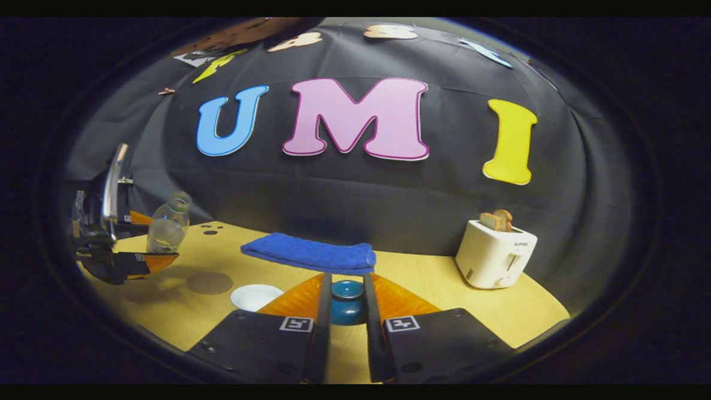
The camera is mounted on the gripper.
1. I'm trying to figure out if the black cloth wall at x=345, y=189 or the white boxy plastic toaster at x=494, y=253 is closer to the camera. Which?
The white boxy plastic toaster.
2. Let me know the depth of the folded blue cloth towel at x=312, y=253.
Around 43.1 cm.
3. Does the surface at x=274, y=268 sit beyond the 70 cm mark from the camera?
No.
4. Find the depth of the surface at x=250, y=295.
Around 21.4 cm.
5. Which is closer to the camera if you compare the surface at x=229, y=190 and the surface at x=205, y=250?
The surface at x=205, y=250.
